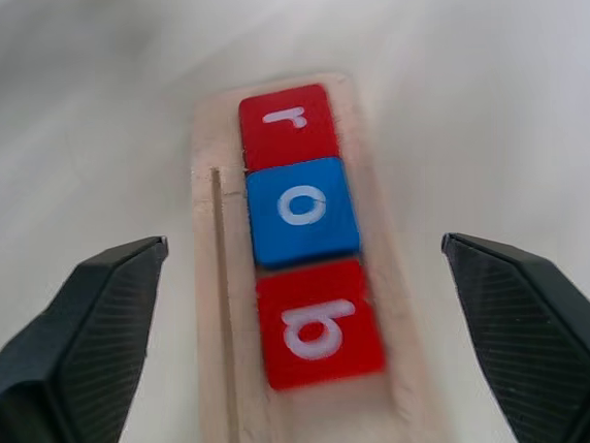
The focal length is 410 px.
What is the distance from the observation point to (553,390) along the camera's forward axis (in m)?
0.065

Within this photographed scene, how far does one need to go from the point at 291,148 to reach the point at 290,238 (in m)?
0.035

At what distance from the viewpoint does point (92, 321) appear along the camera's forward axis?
0.206 feet

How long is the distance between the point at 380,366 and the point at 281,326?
0.029m

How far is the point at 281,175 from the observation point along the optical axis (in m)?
0.138

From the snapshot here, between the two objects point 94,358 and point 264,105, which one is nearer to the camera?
point 94,358

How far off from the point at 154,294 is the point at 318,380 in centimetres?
5.0

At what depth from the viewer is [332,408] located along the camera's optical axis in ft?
0.384

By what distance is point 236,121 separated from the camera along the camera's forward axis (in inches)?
6.27

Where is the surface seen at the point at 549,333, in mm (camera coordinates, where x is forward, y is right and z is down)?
(65, 40, 18)

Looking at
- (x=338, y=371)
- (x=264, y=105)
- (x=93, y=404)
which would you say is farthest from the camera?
(x=264, y=105)

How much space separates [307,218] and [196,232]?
0.041 m

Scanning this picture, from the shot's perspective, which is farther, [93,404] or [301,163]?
[301,163]

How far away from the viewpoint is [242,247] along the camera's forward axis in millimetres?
134

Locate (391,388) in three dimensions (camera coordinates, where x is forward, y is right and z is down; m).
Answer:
(0.116, 0.027, 0.048)

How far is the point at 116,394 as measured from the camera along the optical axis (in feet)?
0.230

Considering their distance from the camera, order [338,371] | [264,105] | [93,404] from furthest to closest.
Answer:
1. [264,105]
2. [338,371]
3. [93,404]

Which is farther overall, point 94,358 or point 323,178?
point 323,178

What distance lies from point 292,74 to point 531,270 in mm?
133

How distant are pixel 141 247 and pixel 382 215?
82mm

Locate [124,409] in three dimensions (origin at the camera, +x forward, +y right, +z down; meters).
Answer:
(0.074, -0.031, 0.034)

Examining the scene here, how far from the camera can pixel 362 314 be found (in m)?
0.114

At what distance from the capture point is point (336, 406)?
0.384 ft
